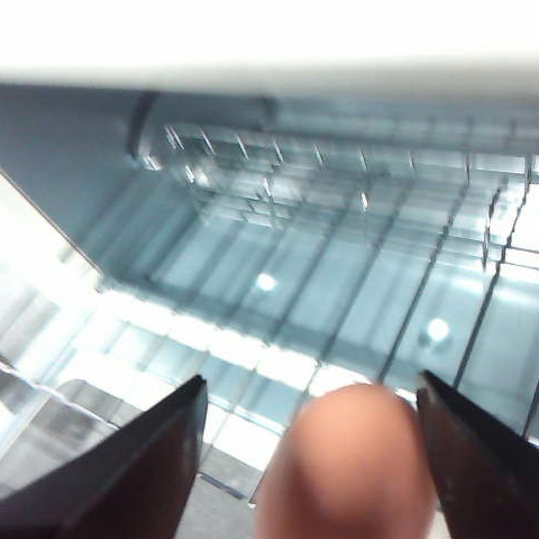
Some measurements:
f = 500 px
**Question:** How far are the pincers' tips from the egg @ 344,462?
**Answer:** ~0.019 meters

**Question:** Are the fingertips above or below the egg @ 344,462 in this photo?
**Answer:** above

